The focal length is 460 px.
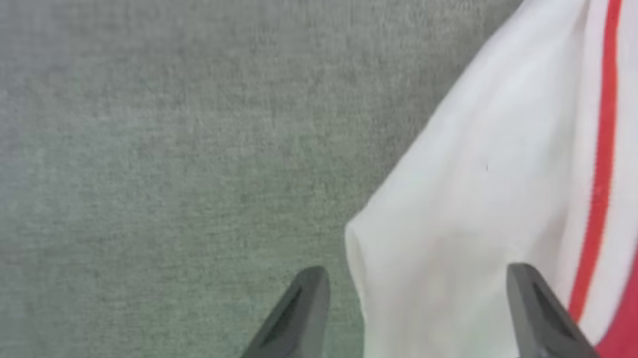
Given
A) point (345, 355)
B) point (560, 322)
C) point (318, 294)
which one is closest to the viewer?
point (560, 322)

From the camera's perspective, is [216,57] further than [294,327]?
Yes

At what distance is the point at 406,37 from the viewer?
5.14 inches

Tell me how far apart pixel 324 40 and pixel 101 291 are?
9.7 cm

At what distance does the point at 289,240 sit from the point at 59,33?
0.09 meters

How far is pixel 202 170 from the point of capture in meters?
0.14

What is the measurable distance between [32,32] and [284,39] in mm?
76

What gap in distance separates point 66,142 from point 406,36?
0.339 ft

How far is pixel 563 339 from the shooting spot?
0.07m

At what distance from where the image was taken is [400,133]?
13.0 cm

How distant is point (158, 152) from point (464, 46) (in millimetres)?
92

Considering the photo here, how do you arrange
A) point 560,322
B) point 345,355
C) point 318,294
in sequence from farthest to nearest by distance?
point 345,355 > point 318,294 > point 560,322

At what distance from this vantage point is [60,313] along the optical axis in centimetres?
15.1

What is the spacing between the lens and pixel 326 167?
134mm

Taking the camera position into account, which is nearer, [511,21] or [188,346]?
[511,21]

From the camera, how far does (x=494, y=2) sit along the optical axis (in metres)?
0.13

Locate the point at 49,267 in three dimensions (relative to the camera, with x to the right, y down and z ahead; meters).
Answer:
(-0.077, 0.026, 0.152)

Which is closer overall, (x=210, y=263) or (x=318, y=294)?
(x=318, y=294)

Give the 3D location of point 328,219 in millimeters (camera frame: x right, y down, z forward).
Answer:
(3, 12, 134)

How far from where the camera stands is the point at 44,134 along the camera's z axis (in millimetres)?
154

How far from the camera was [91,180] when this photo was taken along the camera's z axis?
15.0 centimetres

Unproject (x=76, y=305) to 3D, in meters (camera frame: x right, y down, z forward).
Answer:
(-0.069, 0.037, 0.150)

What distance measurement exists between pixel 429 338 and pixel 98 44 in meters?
0.13
